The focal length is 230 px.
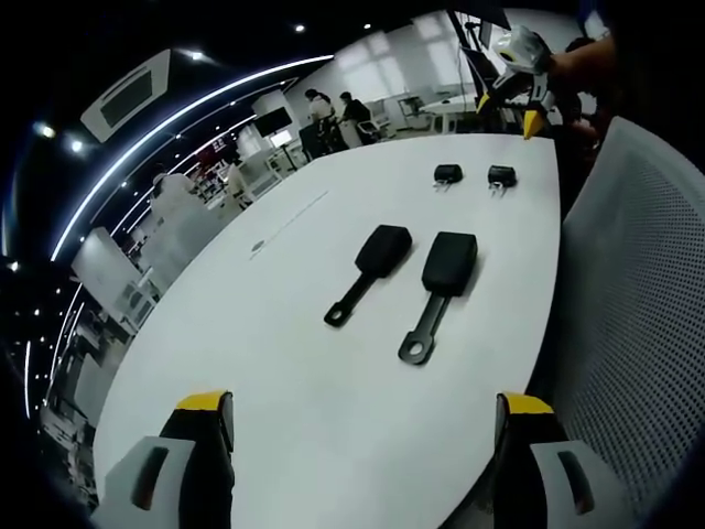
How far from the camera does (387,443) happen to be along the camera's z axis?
16.3cm

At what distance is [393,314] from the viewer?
0.842 feet

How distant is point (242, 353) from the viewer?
30.2 centimetres

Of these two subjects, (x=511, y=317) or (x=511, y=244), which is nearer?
(x=511, y=317)

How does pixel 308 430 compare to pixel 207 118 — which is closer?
pixel 308 430

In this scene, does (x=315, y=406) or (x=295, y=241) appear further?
(x=295, y=241)

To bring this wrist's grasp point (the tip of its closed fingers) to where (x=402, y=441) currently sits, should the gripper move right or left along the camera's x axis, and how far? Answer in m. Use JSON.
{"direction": "right", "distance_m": 0.030}

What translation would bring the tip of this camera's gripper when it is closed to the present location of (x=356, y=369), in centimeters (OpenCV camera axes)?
(-1.0, 3.5, 11.1)

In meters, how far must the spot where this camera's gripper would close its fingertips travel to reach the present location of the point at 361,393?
0.104

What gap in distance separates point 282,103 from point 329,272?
7106mm

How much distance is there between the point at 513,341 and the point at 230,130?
7126 mm

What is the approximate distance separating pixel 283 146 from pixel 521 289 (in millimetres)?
4320

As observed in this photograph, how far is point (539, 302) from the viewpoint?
0.190 m

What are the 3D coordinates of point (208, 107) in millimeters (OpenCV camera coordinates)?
(-3819, -4241, 3623)

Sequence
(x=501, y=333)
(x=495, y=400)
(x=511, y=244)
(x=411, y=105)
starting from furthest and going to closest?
(x=411, y=105)
(x=511, y=244)
(x=501, y=333)
(x=495, y=400)

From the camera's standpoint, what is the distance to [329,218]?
48.2cm

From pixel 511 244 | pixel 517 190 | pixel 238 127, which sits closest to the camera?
pixel 511 244

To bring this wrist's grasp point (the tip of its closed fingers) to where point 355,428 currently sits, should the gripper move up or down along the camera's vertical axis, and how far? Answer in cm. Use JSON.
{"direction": "down", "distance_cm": 7.8}

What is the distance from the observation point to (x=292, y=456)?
17.6 centimetres

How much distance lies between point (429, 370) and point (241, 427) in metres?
0.232

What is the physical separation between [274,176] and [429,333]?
3.959 m

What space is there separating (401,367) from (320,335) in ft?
0.364

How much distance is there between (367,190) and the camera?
514 millimetres

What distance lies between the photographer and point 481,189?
359 millimetres

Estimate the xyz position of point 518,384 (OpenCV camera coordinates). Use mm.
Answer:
(133, 90, 152)

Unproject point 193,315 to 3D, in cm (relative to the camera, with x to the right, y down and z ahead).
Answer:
(-41.0, 9.0, 45.1)

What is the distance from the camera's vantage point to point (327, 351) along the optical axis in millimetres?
254
